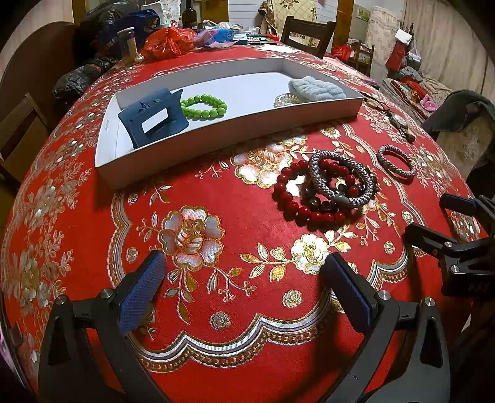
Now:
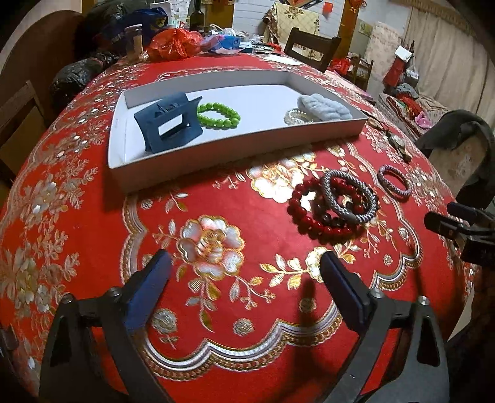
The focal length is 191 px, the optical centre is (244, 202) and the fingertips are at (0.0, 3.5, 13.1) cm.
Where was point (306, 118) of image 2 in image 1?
[297, 102]
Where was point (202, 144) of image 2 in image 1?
[181, 134]
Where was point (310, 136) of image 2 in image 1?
[300, 118]
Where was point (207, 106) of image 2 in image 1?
[195, 99]
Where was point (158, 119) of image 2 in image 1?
[139, 116]
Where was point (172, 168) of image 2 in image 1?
[154, 161]
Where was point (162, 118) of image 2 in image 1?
[143, 114]
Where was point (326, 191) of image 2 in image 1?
[314, 173]
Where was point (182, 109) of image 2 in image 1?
[163, 103]
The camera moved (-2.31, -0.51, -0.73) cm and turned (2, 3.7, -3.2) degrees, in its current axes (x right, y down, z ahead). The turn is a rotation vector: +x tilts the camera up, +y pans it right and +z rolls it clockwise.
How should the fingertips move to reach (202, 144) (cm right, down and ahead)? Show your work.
Match in image 1: (181, 134)
Lens distortion: too large to triangulate
Depth by eye: about 14.5 cm
Right of the camera: about -3.4 cm
Down from the camera: about -4.7 cm
From the fingertips = (right, down, depth) - fingertips = (-3.4, -4.7, 14.5) - (0.0, 3.5, 13.1) = (-3.4, -8.2, 1.4) cm
Between the fingers? no
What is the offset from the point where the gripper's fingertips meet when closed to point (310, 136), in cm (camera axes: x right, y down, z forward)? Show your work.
Match in image 1: (300, 118)
Lens distortion: large, but it has little effect on this depth
With the camera's turn undone = (300, 118) rotated by (-2, -3.7, 3.2) degrees = (290, 130)
Shift in x = 290 - 310 = -20 px
Pixels from centre = 290 - 244 = 46 px
Depth = (focal length * move right - pixels from centre * move ahead) / shift = (191 * (-2.31) - 46 * (-0.73)) / (-20) = (-441.21 - (-33.58)) / (-20) = -407.63 / (-20) = 20.4 cm
Right of the camera: about 7.7 cm
Down from the camera: about -7.8 cm
From the fingertips = (right, down, depth) - fingertips = (7.7, -7.8, 20.4) - (0.0, 3.5, 13.1) = (7.7, -11.3, 7.3) cm
Between the fingers? no
